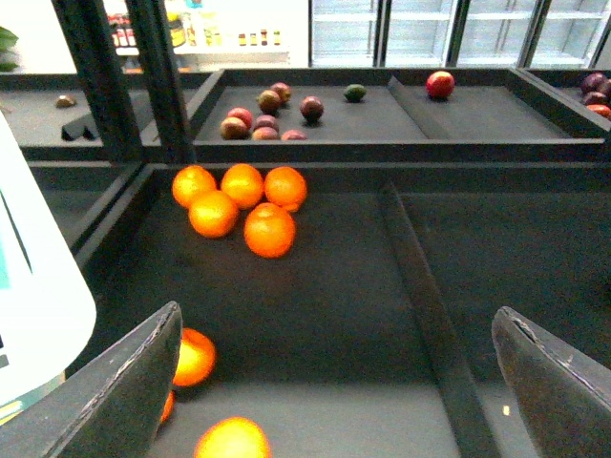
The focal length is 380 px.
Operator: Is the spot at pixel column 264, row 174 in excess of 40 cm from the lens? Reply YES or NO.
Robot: YES
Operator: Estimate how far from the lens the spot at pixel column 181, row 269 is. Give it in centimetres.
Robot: Depth: 67.7 cm.
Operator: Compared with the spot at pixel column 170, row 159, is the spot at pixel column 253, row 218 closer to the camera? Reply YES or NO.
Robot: YES
